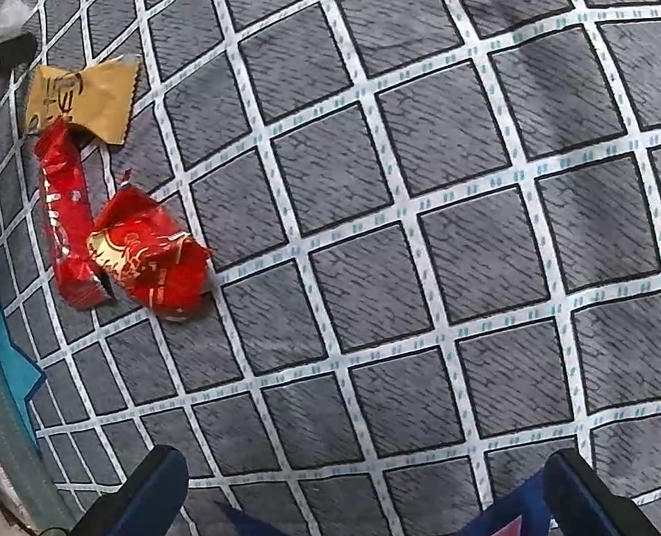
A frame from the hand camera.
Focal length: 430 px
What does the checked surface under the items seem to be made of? Fabric
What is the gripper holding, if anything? Nothing
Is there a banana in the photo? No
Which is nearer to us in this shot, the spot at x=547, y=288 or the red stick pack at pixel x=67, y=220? spot at x=547, y=288
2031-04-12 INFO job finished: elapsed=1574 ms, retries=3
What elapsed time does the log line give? 1574 ms
